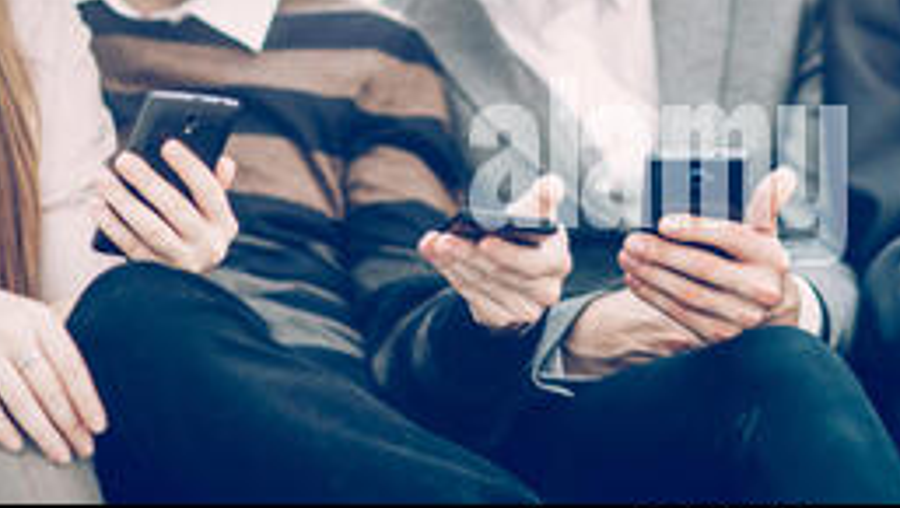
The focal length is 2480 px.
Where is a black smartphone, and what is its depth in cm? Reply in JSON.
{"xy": [180, 127], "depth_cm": 230.3}
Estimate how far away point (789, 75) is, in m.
2.54
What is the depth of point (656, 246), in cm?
229.7
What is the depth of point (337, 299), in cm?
248.1
